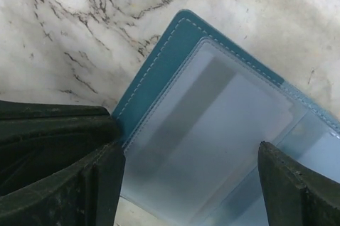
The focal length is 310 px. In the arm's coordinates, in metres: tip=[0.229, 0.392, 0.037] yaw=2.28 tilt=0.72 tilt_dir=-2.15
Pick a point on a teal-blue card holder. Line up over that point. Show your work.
Teal-blue card holder: at (210, 129)
Going straight down, the gripper lands at: (192, 146)
Gap right in the image ≈ 0.009 m
Gap up in the image ≈ 0.008 m
Image right, in the arm's axes = (cos(yaw), sin(yaw)) = (cos(2.28), sin(2.28)) = (-0.651, 0.759)
Image up, in the arm's axes = (-sin(yaw), cos(yaw)) = (-0.759, -0.651)
Move = gap right × image right + gap up × image up = 0.009 × (-0.651, 0.759) + 0.008 × (-0.759, -0.651) = (-0.012, 0.002) m
Target = tip + move = (0.229, 0.392) + (-0.012, 0.002) = (0.217, 0.394) m
Length of the move = √((-0.012)² + 0.002²) = 0.012 m
Lined up to begin with (within 0.02 m)? 0.012 < 0.02, so yes
